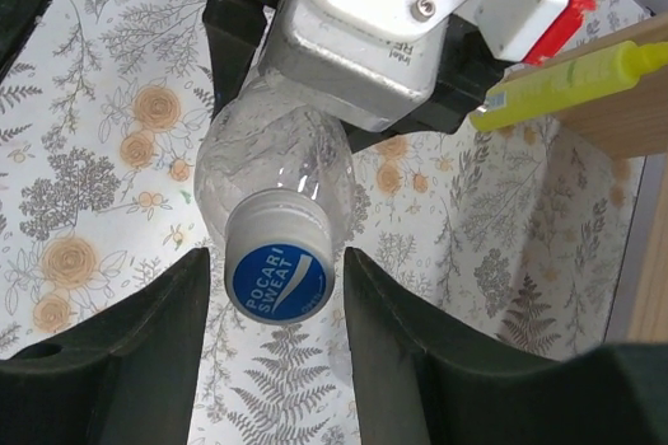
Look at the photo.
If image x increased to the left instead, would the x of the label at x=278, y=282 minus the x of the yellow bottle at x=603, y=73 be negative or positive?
positive
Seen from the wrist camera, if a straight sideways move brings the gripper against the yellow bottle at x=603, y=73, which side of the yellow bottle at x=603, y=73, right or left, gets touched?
left
